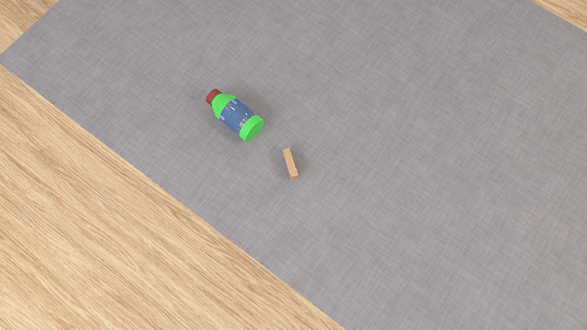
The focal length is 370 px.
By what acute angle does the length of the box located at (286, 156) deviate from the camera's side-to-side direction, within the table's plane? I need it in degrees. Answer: 73
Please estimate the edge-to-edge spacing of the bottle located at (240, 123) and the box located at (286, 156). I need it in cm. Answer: 5.9
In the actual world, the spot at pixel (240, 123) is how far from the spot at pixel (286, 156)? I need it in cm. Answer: 9.6
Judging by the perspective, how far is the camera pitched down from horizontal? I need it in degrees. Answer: 75
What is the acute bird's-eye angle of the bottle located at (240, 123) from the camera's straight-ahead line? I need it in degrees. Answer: 53
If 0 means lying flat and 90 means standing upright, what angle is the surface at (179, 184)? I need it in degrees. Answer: 0
